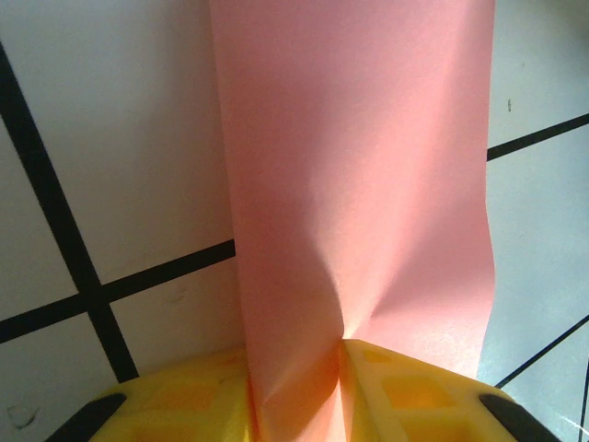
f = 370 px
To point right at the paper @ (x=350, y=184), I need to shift one centimetre right and four centimetres up.
